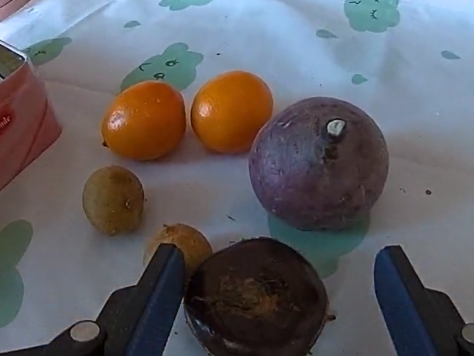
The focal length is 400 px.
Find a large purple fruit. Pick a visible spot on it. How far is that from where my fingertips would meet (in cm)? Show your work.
Where the fingertips would meet: at (280, 260), depth ≈ 12.9 cm
Large purple fruit: at (318, 163), depth ≈ 12.9 cm
Ahead = object depth − fingertip depth = 12.9 − 12.9 = 0.0 cm
Right of the fingertips ≈ 1.2 cm
Down from the fingertips ≈ -3.2 cm
Straight-line distance = √(ahead² + right² + down²) = √(0.0² + 1.2² + (-3.2)²) = 3.4 cm
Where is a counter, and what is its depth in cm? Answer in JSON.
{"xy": [469, 64], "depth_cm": 24.3}
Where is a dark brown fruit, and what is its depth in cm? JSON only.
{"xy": [256, 307], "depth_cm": 10.9}
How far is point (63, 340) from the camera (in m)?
0.07
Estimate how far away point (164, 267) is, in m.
0.10
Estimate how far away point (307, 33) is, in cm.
25.7
